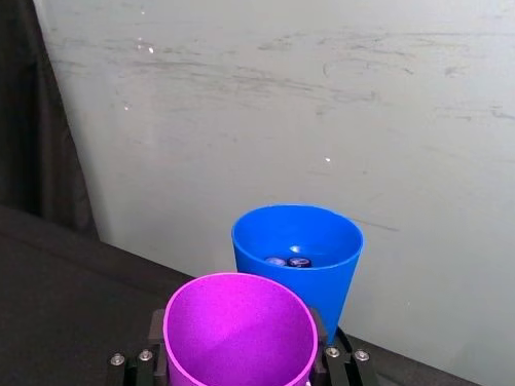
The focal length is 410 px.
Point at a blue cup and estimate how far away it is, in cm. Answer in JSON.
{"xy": [313, 233], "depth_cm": 22.8}
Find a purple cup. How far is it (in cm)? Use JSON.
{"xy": [240, 334], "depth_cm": 16.4}
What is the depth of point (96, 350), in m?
0.365
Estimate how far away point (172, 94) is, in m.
0.706
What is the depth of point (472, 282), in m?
0.546
